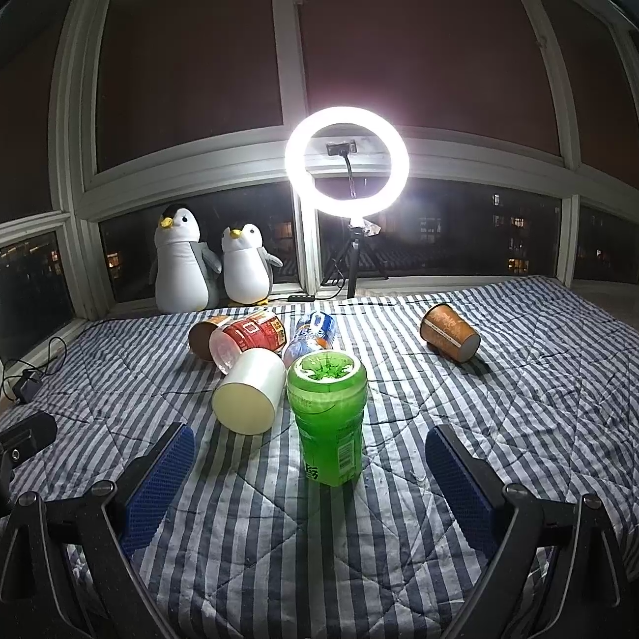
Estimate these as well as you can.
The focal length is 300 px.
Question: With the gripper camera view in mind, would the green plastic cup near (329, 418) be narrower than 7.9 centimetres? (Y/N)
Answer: Y.

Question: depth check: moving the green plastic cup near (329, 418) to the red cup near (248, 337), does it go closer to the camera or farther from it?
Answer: Farther.

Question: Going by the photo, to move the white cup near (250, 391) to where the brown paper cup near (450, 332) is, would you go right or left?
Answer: Right.

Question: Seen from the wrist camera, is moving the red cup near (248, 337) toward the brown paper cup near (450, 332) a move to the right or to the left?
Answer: Right.

